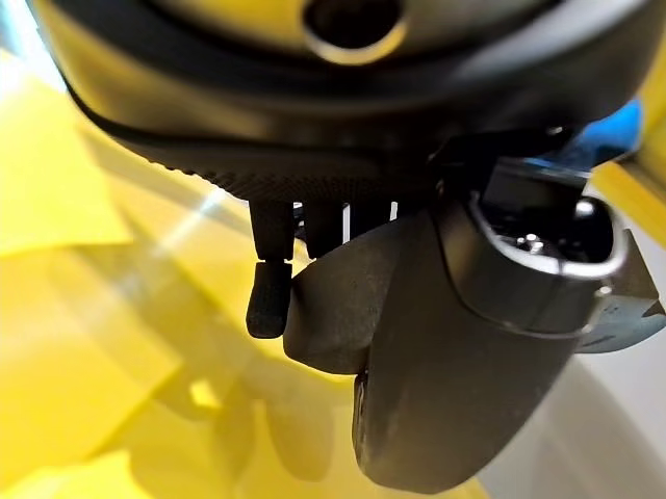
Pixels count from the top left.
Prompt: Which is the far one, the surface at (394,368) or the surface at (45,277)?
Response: That would be the surface at (45,277).

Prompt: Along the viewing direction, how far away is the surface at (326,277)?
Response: Around 9.6 centimeters.

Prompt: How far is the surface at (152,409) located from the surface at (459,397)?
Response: Just about 12.5 centimeters.

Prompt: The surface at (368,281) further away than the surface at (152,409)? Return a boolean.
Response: false

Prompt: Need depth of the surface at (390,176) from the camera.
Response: The depth is 6.1 centimeters.

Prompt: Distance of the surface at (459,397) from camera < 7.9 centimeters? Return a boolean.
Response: true

